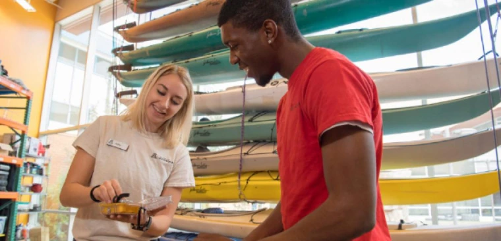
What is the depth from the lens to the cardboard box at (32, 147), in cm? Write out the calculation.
Edge pixels: (33, 137), (33, 156)
Physical size parallel to the image plane ≈ 21.5 cm
Size in the image = 156 − 137 = 19 px
Focal length ≈ 340 px
Depth = focal length × physical size ÷ size in the image = 340 × 21.5 ÷ 19 = 384.7 cm
